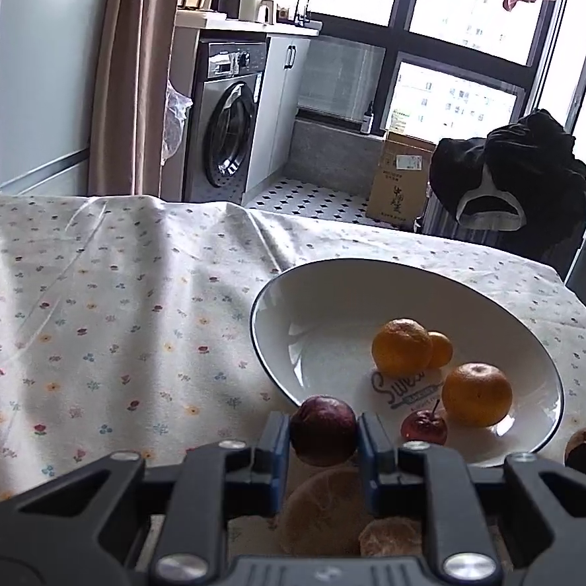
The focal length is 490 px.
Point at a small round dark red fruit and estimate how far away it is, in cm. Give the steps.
Position in the image: (322, 422)
Edges: (323, 396), (323, 467)
Size in the image = 467 − 396 = 71 px
Actual size ≈ 2.1 cm
Distance from the camera = focal length × actual size / size in the image = 490 × 2.1 / 71 = 14.5 cm
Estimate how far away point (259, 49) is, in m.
1.82
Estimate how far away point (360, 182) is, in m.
2.74
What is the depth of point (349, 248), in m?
0.49
